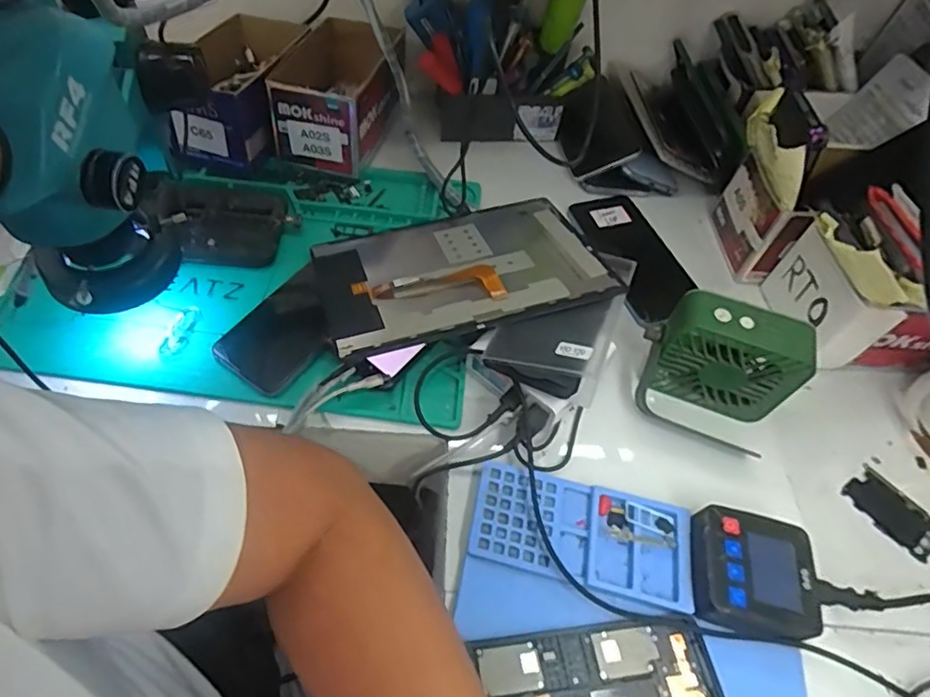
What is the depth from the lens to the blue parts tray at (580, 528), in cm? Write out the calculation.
Opposite edges: (473, 510), (691, 567)
True size parallel to the image plane ≈ 15.9 cm
Size in pixels = sqrt((691 - 473)^2 + (567 - 510)^2) = 225 px
Focal length ≈ 570 px
Distance from the camera = focal length * true size / size in pixels = 570 * 15.9 / 225 = 40.3 cm
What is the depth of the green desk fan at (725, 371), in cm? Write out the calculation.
Opposite edges: (651, 337), (796, 392)
True size parallel to the image plane ≈ 12.1 cm
Size in pixels = sqrt((796 - 651)^2 + (392 - 337)^2) = 155 px
Distance from the camera = focal length * true size / size in pixels = 570 * 12.1 / 155 = 44.5 cm
